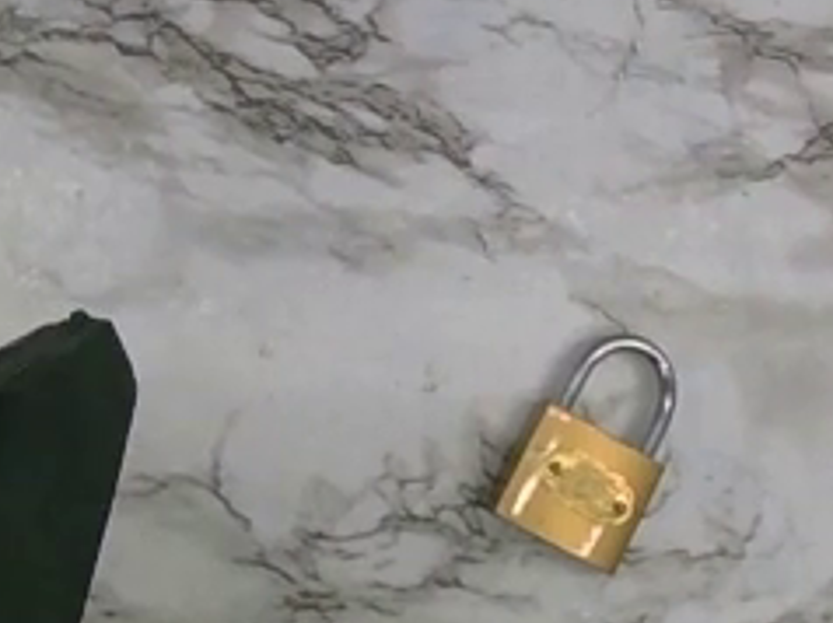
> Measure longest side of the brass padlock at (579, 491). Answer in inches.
2.3 inches
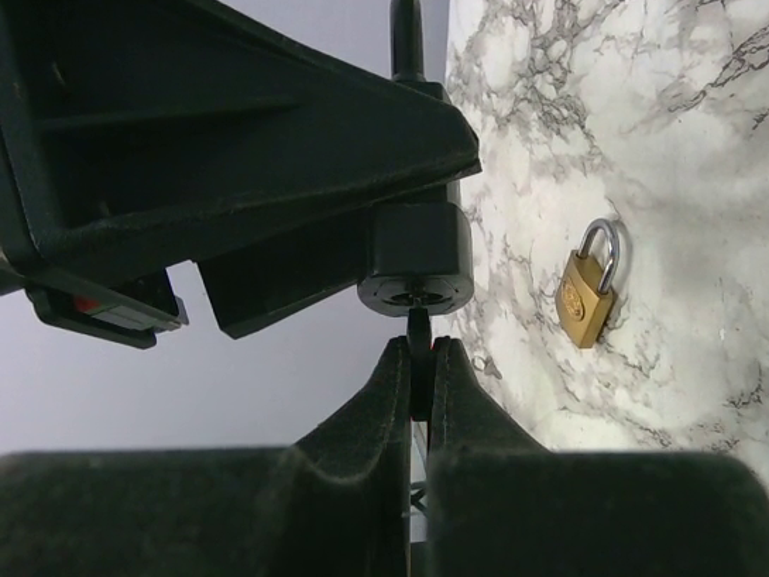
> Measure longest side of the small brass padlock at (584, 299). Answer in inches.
2.3 inches
